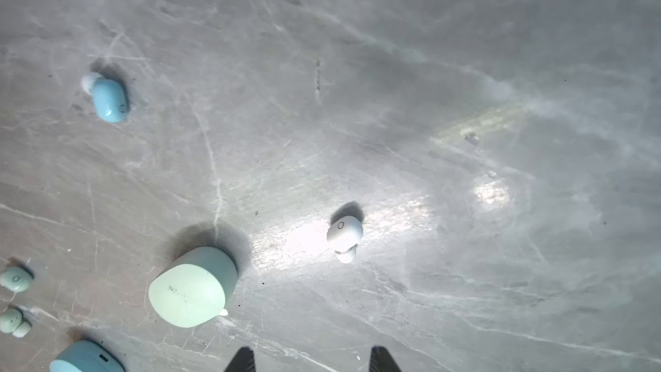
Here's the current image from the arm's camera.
**Question:** Tell me the distance between the light blue earbud at pixel [107, 91] and the blue charging case at pixel [86, 370]. Tell me briefly.
**Answer:** 22.8cm or so.

**Question:** closer one? the blue charging case at pixel [86, 370] / the light blue earbud at pixel [107, 91]
Tell me briefly.
**Answer:** Looks like the light blue earbud.

**Question:** gripper aperture needed for the light blue earbud at pixel [107, 91]? Tell me briefly.
**Answer:** It's about 1.6cm across.

